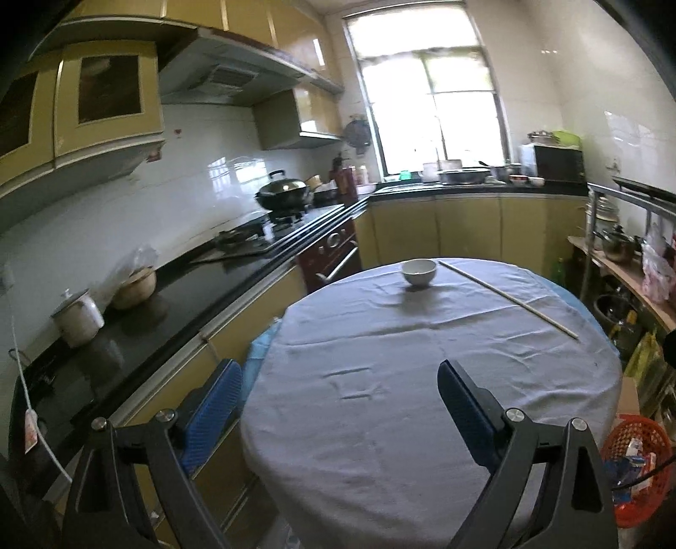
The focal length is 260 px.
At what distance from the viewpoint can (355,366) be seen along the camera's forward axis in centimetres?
50.4

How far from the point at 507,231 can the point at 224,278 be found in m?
1.569

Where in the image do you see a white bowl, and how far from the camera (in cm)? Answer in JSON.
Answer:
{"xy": [418, 271], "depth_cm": 75.5}

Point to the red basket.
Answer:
(638, 469)

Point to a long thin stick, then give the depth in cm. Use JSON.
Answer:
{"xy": [508, 297], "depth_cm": 57.7}

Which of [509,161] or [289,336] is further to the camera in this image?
[509,161]

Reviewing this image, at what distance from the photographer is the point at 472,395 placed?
0.081 metres

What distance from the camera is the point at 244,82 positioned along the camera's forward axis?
934 millimetres

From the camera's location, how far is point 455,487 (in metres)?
0.237

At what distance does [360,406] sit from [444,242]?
4.582 ft

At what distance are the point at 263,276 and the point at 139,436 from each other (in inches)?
25.57

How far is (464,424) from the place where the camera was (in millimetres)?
81

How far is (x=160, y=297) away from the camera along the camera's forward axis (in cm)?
64.8

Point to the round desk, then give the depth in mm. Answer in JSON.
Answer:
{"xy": [423, 401], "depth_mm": 387}

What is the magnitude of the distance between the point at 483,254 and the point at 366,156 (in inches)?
48.30

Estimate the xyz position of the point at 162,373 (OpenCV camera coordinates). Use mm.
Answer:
(-338, 161, 402)

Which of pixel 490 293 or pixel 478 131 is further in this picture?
pixel 478 131

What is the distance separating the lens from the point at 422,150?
1.830m

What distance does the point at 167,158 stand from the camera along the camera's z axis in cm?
86.2

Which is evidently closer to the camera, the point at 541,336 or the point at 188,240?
the point at 541,336

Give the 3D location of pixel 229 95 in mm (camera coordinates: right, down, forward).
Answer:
(-585, -1054, 1019)
